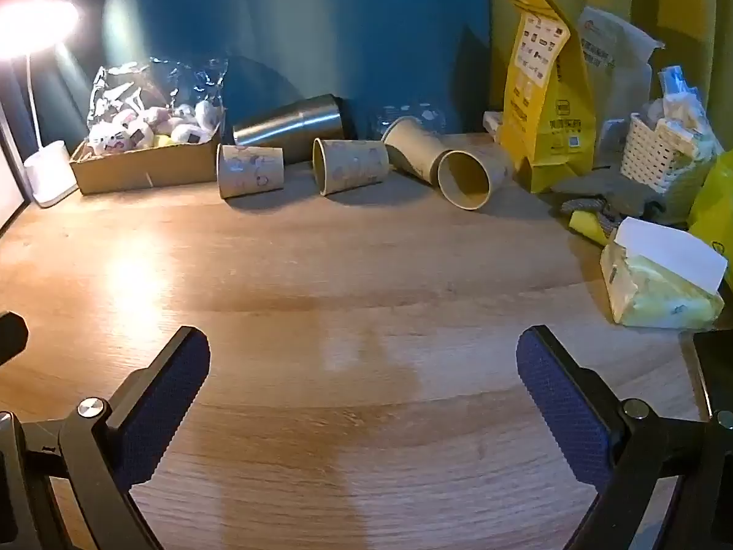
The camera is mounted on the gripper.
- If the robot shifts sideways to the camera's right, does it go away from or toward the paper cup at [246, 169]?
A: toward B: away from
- B: away from
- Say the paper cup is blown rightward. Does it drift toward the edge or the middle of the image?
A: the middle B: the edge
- A: the middle
